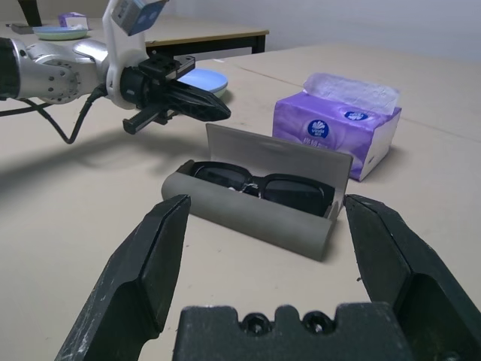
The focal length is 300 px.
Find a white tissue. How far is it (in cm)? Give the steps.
Position in the image: (376, 98)
Edge pixels: (307, 81), (396, 103)
Apparent span = sqrt((396 - 307)**2 + (103 - 81)**2) = 92 px
Real span ~ 10.5 cm
Distance from the camera = focal length * real span / apparent span = 300 * 10.5 / 92 = 34.2 cm
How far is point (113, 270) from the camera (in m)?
0.081
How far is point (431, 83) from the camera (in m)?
0.696
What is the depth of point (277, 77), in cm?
70.7
